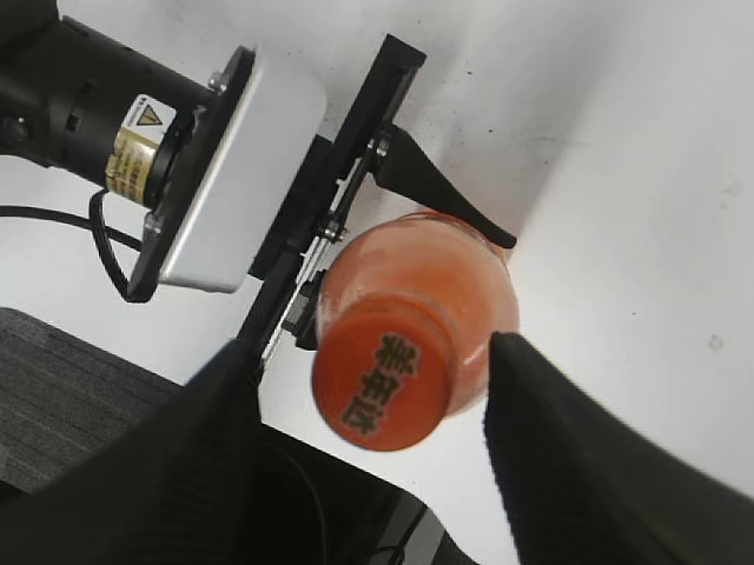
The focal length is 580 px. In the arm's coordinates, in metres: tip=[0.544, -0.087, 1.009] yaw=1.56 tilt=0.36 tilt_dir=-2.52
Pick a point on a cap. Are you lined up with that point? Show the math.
Cap: pixel (383, 374)
Spot straight below the gripper: (374, 382)
Error right in the image ≈ 0.003 m
Error up in the image ≈ 0.005 m
Image right, in the arm's axes = (cos(yaw), sin(yaw)) = (cos(1.56), sin(1.56)) = (0.011, 1.000)
Image up, in the arm's axes = (-sin(yaw), cos(yaw)) = (-1.000, 0.011)
Move = error right × image right + error up × image up = 0.003 × (0.011, 1.000) + 0.005 × (-1.000, 0.011) = (-0.005, 0.003) m
Target = tip + move = (0.544, -0.087) + (-0.005, 0.003) = (0.539, -0.084) m
Length of the move = √((-0.005)² + 0.003²) = 0.006 m
Lined up (within 0.02 m)? 0.006 < 0.02, so yes
